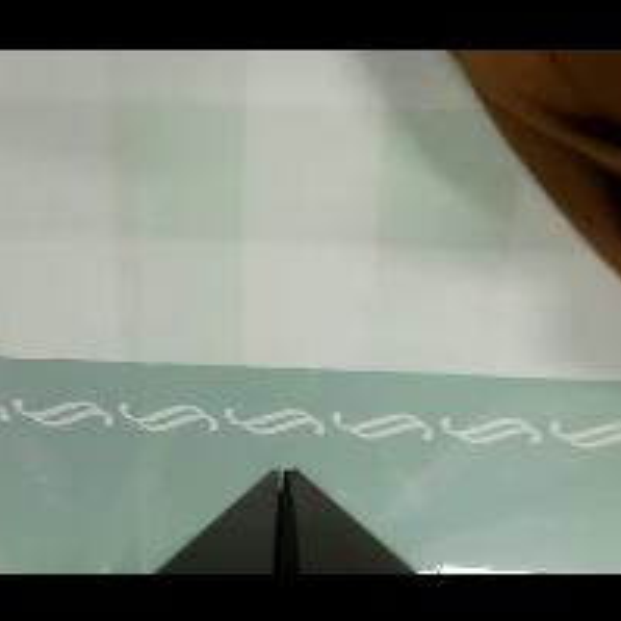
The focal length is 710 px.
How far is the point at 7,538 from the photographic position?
26.0cm

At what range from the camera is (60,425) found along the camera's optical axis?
0.247 metres

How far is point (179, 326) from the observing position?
238 mm

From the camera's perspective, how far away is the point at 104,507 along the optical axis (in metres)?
0.257

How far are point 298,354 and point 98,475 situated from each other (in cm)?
8.6

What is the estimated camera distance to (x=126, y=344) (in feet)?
0.785

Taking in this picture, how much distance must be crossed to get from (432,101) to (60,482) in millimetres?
181

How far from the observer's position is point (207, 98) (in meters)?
0.218

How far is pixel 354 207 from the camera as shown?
0.749ft

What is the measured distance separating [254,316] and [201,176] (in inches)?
1.90

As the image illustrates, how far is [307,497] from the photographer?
171 millimetres

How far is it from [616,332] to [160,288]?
0.151 m

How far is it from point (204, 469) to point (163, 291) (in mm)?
67

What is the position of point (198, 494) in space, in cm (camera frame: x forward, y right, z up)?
(25.5, -4.1, -6.7)

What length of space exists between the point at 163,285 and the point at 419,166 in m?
0.090

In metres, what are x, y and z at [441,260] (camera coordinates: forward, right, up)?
(0.233, 0.042, 0.016)

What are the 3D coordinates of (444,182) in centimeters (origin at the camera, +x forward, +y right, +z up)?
(22.6, 4.1, 3.9)

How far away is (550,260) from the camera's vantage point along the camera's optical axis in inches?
9.20
